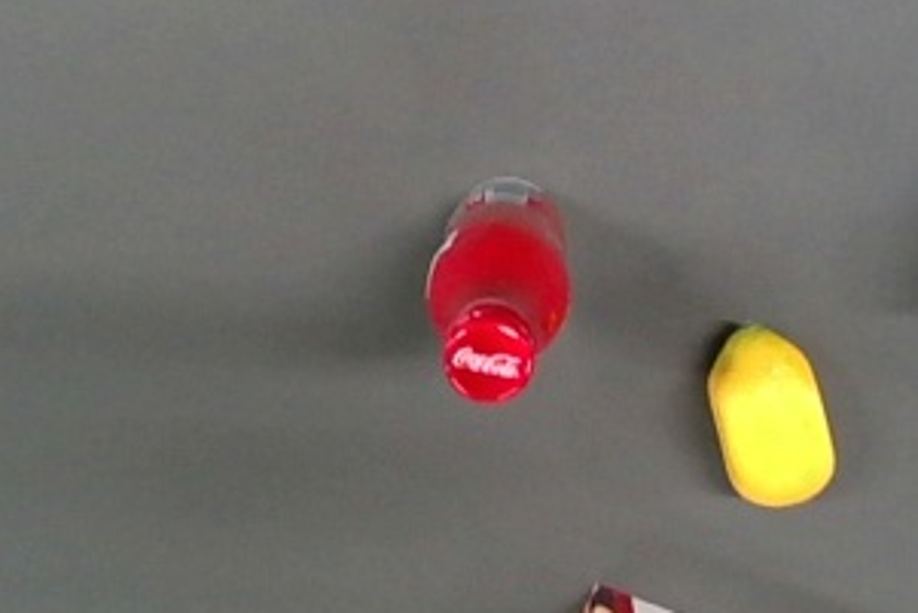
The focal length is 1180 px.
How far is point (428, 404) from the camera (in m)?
0.55
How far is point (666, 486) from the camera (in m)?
0.56
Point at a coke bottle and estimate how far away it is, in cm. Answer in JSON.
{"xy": [495, 282], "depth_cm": 38.8}
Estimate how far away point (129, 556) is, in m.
0.57
